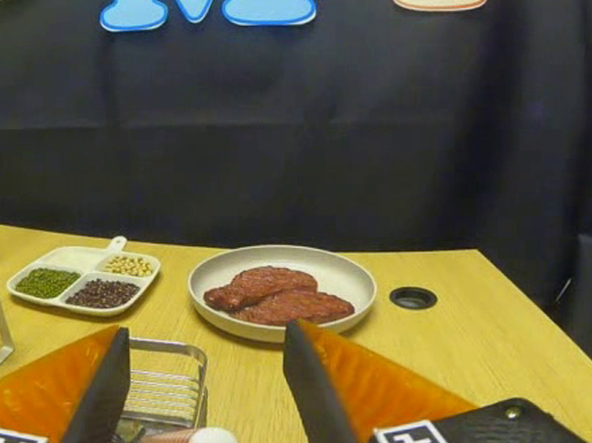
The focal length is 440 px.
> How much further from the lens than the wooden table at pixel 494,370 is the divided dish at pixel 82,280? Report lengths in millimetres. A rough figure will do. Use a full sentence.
The divided dish at pixel 82,280 sits deeper in the scene than the wooden table at pixel 494,370, by 110 millimetres.
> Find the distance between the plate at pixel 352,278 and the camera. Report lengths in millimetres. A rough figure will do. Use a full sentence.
Relative to the camera, the plate at pixel 352,278 sits at a depth of 517 millimetres.
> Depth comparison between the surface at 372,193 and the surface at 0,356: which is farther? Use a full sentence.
For the surface at 372,193 versus the surface at 0,356, the deeper object is the surface at 372,193.
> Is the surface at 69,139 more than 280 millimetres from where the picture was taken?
Yes
